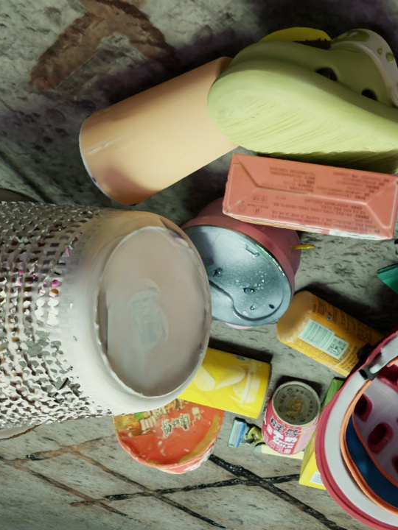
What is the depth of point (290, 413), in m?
0.82
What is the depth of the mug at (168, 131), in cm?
49.9
